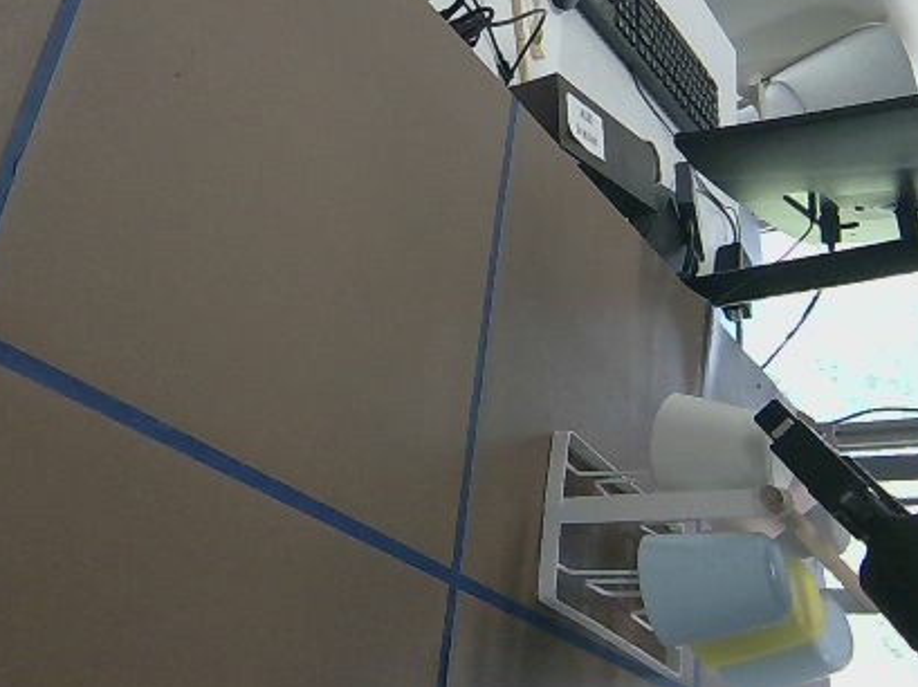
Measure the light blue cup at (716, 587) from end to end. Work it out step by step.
Actual span ≈ 9.5 cm
Opposite edges: (644, 591), (789, 584)
Span in pixels = √((789 - 644)² + (591 - 584)²) = 145 px
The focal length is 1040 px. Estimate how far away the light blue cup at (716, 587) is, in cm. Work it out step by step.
Distance = focal length × actual span / span in pixels = 1040 × 9.5 / 145 = 68.1 cm
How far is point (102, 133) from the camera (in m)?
0.524
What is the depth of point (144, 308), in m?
0.523
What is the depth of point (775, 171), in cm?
110.3
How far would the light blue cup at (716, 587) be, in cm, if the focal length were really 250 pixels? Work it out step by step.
Distance = focal length × actual span / span in pixels = 250 × 9.5 / 145 = 16.4 cm
